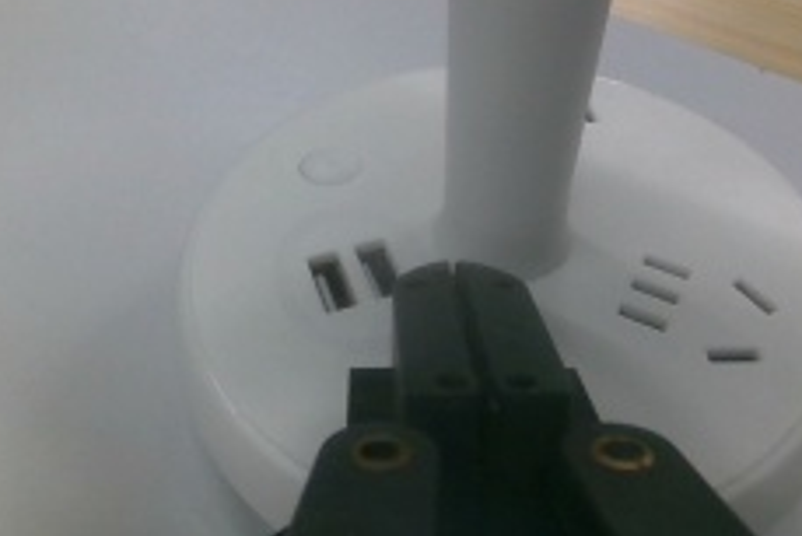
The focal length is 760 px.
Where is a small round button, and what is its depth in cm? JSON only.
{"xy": [327, 166], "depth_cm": 14.9}
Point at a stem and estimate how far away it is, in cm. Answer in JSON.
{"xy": [530, 40], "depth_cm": 9.8}
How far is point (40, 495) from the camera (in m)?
0.136
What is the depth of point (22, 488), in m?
0.137
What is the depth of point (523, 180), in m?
0.114
